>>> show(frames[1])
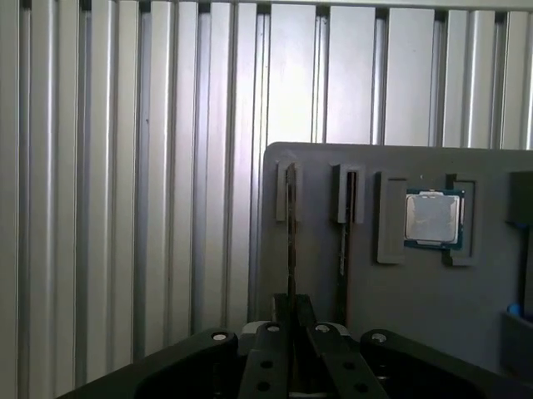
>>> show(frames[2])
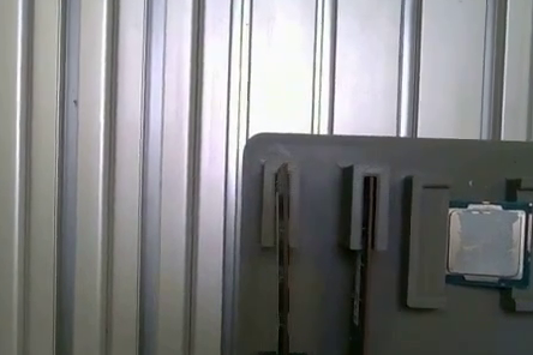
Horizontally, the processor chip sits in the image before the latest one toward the right.
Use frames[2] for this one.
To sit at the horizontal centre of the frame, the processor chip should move left.
